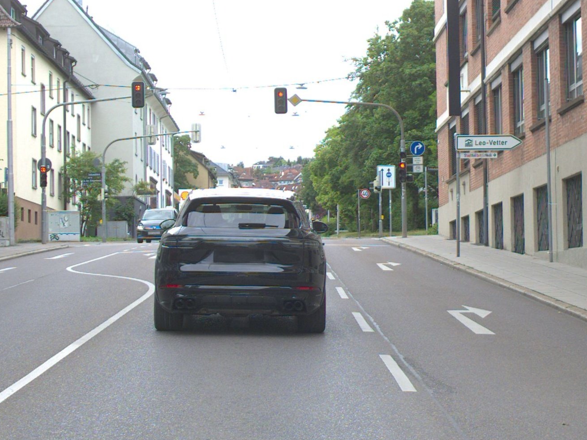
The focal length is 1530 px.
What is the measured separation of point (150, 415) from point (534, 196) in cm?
3033

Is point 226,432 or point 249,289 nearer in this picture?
point 226,432

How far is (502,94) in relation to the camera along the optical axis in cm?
4641

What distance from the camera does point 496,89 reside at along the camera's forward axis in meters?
47.0

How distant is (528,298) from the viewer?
26002 millimetres

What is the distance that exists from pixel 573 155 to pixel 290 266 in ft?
63.1

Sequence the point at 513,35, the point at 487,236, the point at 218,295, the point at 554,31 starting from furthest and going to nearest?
1. the point at 487,236
2. the point at 513,35
3. the point at 554,31
4. the point at 218,295

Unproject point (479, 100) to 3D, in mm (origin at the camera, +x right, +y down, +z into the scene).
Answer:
(6326, -4059, 52232)

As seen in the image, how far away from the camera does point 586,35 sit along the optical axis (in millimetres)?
34560

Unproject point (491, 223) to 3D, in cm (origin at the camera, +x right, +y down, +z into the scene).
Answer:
(646, 10, 5001)

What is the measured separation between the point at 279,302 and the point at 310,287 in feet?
1.25

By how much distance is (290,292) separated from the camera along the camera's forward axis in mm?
16617

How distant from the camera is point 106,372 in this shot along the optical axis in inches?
538

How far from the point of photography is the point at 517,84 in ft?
143

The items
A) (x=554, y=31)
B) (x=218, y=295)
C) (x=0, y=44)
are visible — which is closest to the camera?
(x=218, y=295)

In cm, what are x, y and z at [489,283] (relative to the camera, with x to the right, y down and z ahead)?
(389, 125, 3034)

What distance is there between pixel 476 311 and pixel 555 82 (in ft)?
56.9

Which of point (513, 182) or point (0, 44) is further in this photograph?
point (0, 44)

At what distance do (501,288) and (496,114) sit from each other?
62.3 ft

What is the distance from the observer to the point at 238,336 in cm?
1749

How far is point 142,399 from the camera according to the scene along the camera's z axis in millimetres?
11941

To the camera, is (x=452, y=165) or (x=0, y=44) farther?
(x=0, y=44)

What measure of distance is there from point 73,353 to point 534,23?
27.4m
